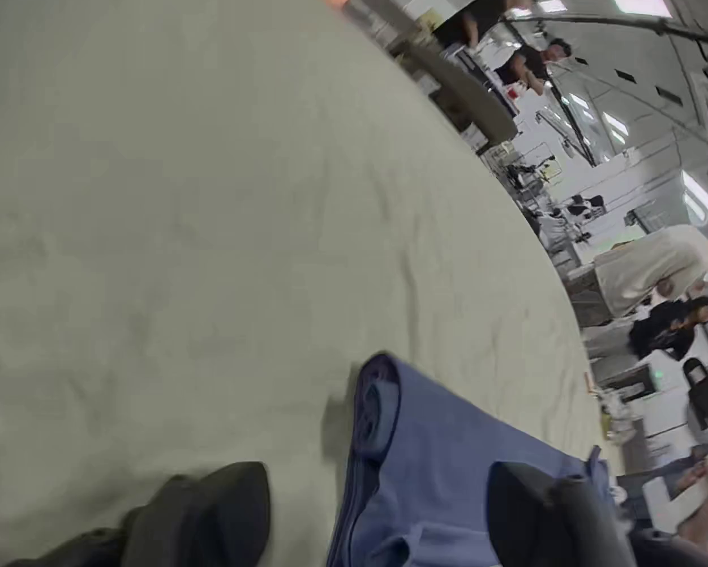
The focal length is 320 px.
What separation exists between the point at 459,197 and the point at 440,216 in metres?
0.14

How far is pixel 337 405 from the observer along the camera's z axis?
6.26 inches

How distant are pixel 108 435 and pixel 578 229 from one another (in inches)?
239.67

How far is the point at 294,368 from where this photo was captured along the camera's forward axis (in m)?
0.15

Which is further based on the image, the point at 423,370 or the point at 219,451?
the point at 423,370

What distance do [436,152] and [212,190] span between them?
482 mm

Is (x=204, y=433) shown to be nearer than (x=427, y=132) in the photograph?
Yes

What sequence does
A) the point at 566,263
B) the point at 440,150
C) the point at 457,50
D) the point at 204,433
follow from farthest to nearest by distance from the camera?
the point at 566,263 → the point at 457,50 → the point at 440,150 → the point at 204,433

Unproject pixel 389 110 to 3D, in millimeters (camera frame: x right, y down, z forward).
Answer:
(52, -282, 473)

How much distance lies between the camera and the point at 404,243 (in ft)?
0.95

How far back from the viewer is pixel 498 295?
0.43 meters

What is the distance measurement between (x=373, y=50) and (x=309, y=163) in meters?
0.71

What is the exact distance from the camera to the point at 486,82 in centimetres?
168.0

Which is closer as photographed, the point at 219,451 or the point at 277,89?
the point at 219,451

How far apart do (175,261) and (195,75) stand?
0.17 metres

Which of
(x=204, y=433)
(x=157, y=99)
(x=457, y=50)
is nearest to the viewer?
(x=204, y=433)

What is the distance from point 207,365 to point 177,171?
103 millimetres

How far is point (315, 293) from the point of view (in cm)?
18.6

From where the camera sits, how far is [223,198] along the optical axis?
0.17 metres

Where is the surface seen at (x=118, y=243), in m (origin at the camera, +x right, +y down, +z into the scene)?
(-0.101, -0.020, 0.114)

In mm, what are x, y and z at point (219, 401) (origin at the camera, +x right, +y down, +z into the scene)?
(-56, 46, 118)

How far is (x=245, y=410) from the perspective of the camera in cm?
12.4

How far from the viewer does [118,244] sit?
11.4 centimetres
